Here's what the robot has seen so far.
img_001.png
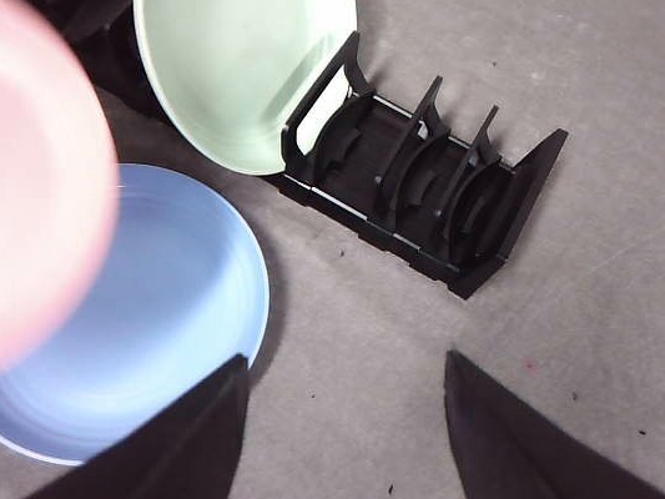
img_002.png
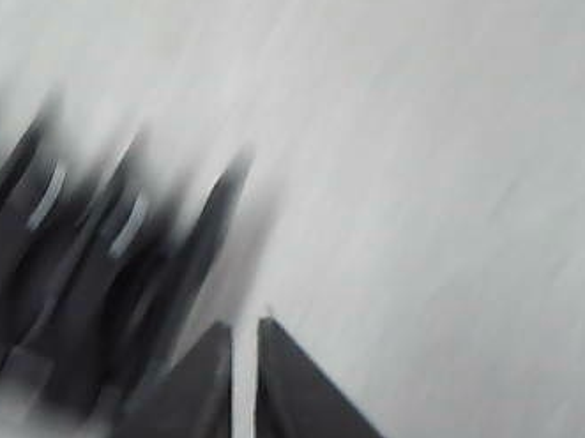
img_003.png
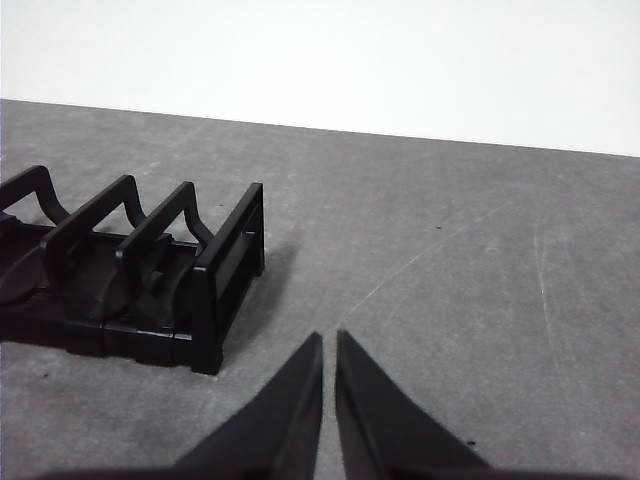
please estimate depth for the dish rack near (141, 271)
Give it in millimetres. 272
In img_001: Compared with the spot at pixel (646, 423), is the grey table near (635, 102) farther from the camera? yes
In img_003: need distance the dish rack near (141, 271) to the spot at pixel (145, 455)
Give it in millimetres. 102
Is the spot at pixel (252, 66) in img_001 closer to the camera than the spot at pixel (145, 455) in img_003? no
